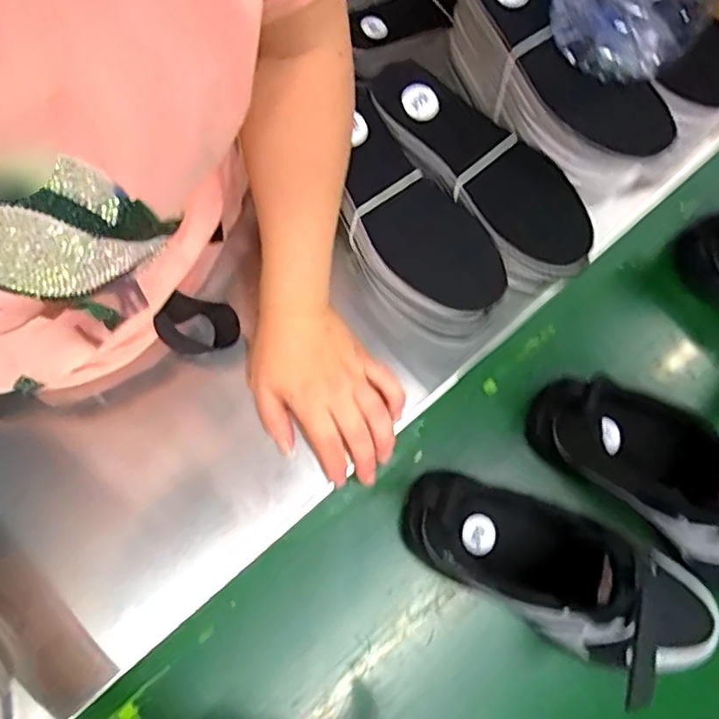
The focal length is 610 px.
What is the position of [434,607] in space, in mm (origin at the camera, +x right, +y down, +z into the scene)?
(54, 179, 447)

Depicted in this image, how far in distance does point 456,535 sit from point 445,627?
3.74 inches

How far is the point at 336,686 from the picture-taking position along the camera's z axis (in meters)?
0.429

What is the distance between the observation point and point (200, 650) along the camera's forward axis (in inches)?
17.22

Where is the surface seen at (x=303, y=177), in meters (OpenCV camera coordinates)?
(-0.034, -0.110, 0.366)

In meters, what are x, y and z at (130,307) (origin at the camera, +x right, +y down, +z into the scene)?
(-0.123, -0.028, 0.327)

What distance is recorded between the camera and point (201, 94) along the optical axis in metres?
0.241

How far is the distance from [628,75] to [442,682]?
18.50 inches

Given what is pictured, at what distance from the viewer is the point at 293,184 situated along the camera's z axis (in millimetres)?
368

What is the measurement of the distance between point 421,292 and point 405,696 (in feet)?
0.997

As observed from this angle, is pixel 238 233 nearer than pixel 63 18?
No

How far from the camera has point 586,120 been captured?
0.424m

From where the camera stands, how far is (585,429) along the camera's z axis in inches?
16.39

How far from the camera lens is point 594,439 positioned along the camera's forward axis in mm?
415

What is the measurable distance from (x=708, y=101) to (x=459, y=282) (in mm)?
216

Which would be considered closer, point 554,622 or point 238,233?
point 554,622

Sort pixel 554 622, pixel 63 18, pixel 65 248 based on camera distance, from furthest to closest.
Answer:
pixel 554 622 → pixel 65 248 → pixel 63 18

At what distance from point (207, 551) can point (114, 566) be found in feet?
0.368

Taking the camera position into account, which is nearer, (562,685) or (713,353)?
(562,685)

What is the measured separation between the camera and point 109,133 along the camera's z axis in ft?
0.720

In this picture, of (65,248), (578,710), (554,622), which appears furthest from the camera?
(578,710)

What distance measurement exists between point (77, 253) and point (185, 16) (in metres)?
0.098

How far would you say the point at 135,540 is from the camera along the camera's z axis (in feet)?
2.422
